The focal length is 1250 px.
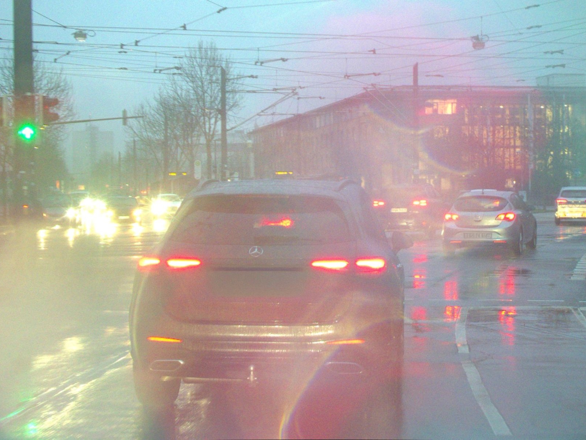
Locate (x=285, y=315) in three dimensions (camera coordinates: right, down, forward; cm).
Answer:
(-5, 58, 767)

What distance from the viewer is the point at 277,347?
7605mm

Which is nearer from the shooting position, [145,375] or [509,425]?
[145,375]

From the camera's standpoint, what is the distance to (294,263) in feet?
25.2

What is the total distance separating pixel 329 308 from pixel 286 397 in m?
0.59

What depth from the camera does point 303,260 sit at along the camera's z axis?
303 inches

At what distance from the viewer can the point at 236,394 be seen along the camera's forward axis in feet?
25.1

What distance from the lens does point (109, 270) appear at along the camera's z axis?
7.70m

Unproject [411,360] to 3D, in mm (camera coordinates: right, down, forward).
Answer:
(715, 842, 7569)

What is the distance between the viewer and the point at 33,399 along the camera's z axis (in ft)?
25.0

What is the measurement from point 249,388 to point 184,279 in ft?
2.52

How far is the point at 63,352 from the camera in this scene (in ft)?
25.0

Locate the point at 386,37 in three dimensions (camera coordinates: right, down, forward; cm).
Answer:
(56, -109, 752)

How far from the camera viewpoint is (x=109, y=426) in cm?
767

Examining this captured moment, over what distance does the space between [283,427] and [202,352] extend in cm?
67

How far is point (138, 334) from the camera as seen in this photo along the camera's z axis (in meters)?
7.70

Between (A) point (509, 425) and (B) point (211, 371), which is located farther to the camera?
(A) point (509, 425)

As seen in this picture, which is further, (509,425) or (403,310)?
(509,425)

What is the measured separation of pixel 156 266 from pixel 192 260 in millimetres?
226

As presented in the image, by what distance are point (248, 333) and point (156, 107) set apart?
4.85 ft

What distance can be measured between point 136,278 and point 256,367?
0.97 meters
